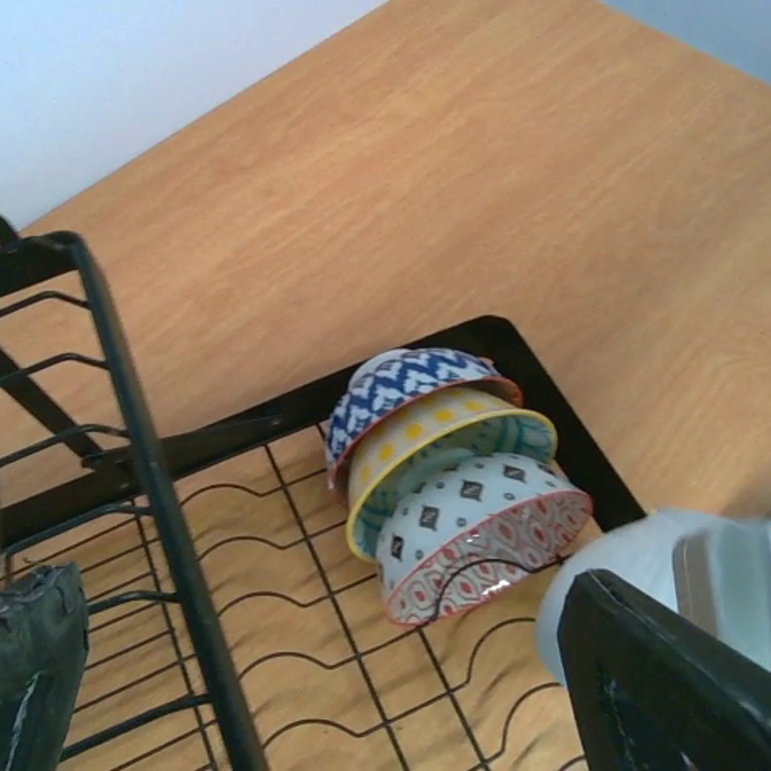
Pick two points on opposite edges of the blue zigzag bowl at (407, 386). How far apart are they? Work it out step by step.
Physical size ≈ 9.3 cm
Edges: (326, 448), (484, 361)
Apparent size = √((484 - 326)² + (448 - 361)²) = 180 px
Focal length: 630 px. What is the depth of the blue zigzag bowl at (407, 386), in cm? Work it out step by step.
Distance = focal length · physical size / apparent size = 630 · 9.3 / 180 = 32.5 cm
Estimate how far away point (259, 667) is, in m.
0.36
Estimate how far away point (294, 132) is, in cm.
56.6
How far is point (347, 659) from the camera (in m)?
0.36
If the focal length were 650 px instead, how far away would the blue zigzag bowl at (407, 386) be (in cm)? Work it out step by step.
Distance = focal length · physical size / apparent size = 650 · 9.3 / 180 = 33.6 cm
